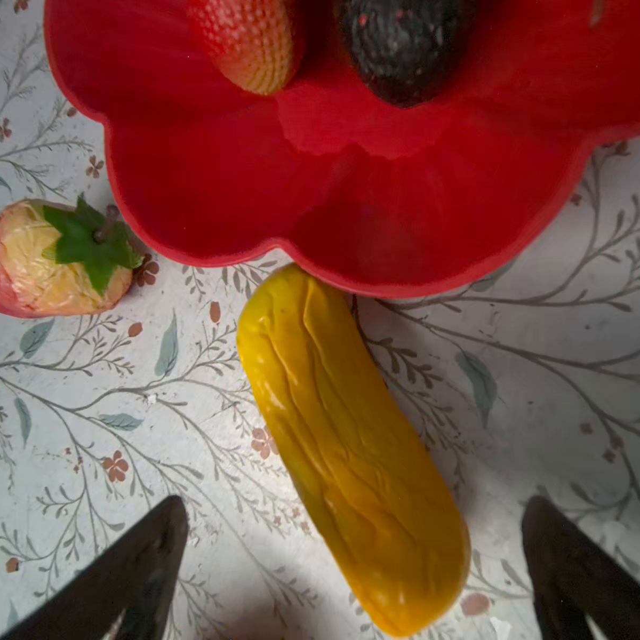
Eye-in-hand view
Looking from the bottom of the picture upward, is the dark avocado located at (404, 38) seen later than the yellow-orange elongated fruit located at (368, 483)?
yes

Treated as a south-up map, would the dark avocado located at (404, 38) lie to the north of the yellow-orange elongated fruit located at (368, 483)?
no

